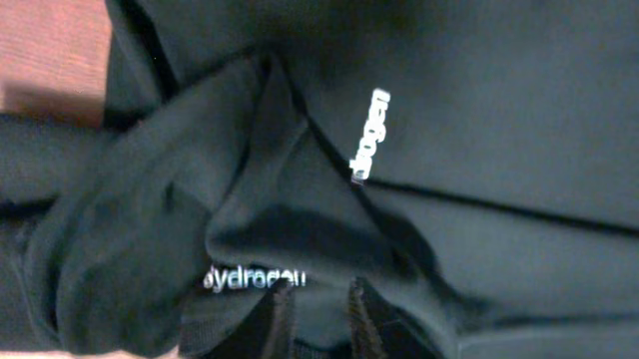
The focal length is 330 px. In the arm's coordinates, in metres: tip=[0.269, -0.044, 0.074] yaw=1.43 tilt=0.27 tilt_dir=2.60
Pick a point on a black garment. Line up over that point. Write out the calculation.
Black garment: at (484, 229)
Where the gripper would land: (305, 220)
Error right in the image ≈ 0.107 m
Error up in the image ≈ -0.014 m
Image right, in the arm's axes = (cos(yaw), sin(yaw)) = (cos(1.43), sin(1.43)) = (0.140, 0.990)
Image up, in the arm's axes = (-sin(yaw), cos(yaw)) = (-0.990, 0.140)
Move = error right * image right + error up * image up = 0.107 * (0.140, 0.990) + (-0.014) * (-0.990, 0.140) = (0.029, 0.104) m
Goal = tip + move = (0.269, -0.044) + (0.029, 0.104) = (0.298, 0.060) m
Length of the move = sqrt(0.029^2 + 0.104^2) = 0.108 m
Lined up already (within 0.02 m)? 0.108 >= 0.02, so no
